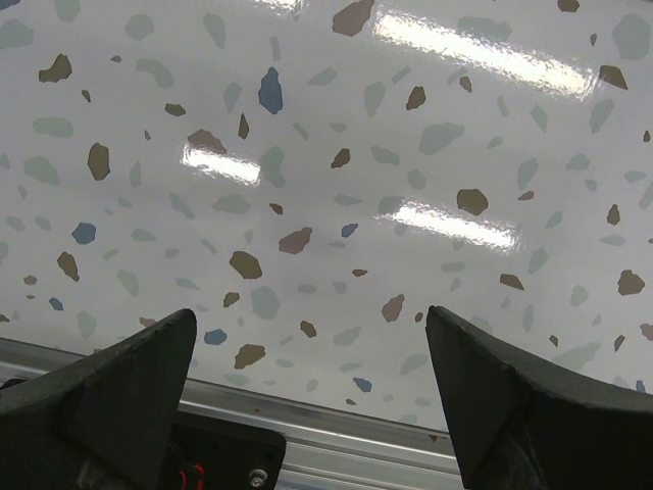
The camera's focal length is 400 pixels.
Straight-line distance, pixel [266, 17] to the speckled table at [337, 123]? Answer in mm. No need to be exact. Number only.
Answer:
59
i need the depth for the speckled table at [337, 123]
Answer in mm. No need to be exact. Number only.
Answer:
207
How much more distant from the viewpoint is pixel [294, 302] than pixel [225, 110]? Answer in mm. No need to be exact. Number only.
Answer:
43
Checking: how far is pixel [374, 325] from my camera right now? Answer in mm. No need to be exact. Number only.
Answer:
254
